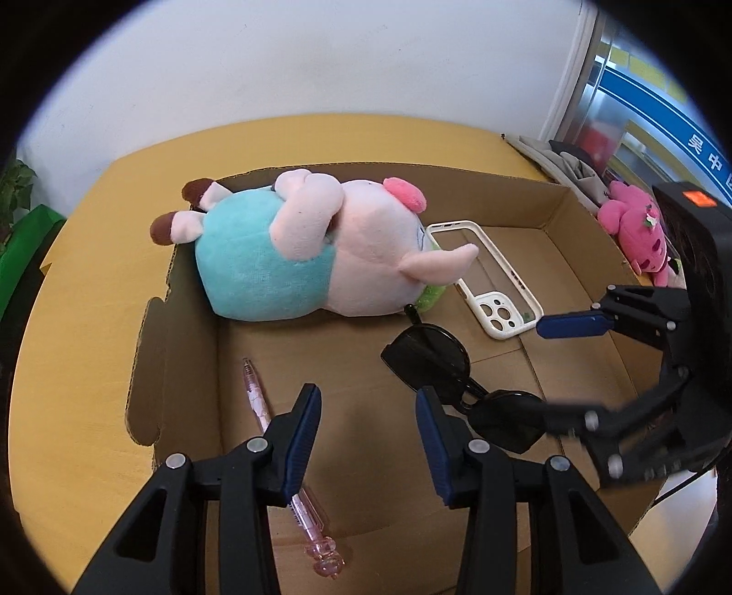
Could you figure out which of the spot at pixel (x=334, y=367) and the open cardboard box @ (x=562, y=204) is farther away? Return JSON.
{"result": "open cardboard box @ (x=562, y=204)"}
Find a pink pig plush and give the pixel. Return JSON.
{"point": [315, 247]}
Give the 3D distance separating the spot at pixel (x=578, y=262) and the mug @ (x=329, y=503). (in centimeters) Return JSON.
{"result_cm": null}
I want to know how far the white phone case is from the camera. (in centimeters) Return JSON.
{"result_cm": 27}
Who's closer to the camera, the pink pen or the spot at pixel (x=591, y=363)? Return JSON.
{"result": "pink pen"}
